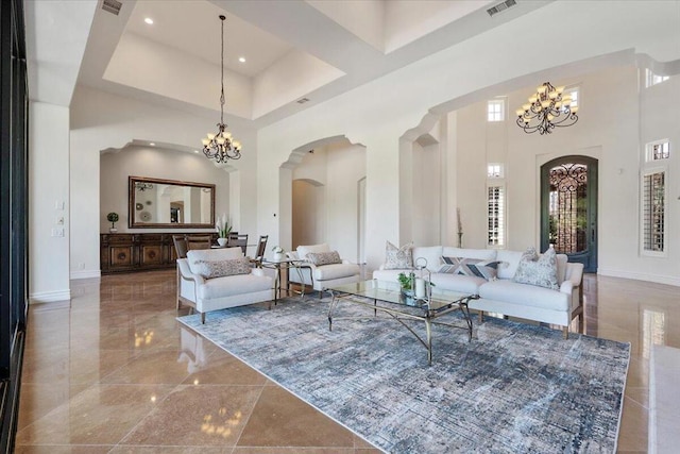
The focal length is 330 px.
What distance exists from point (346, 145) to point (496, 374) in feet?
28.1

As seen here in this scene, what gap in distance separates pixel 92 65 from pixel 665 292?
35.4 ft

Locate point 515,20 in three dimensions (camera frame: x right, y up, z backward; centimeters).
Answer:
(244, 286, -456)

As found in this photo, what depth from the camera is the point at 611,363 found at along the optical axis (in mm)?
2764

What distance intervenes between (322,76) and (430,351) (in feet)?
19.1

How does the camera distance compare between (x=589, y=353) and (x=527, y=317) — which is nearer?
(x=589, y=353)

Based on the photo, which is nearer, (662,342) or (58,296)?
(662,342)

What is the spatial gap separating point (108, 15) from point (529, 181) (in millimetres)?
9632

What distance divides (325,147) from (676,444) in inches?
398

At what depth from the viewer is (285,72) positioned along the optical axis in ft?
25.3

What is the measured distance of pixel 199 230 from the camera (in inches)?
366

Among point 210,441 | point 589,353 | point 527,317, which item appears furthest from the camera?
point 527,317

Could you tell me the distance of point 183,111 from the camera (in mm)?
8211

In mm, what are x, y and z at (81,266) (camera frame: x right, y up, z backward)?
(-5479, -832, -6953)

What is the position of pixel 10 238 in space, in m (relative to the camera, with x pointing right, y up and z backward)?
(-2.36, -0.08, -2.35)

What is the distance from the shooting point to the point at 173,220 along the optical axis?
8.88m

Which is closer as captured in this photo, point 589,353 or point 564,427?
point 564,427

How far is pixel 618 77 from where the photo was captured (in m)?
7.38

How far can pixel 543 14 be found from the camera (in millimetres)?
4309

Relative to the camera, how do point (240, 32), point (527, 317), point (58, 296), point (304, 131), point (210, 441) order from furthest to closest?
point (304, 131) > point (240, 32) > point (58, 296) > point (527, 317) > point (210, 441)

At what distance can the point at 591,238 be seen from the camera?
7984 mm

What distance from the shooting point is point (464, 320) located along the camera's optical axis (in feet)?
13.1

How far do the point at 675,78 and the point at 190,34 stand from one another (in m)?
9.65
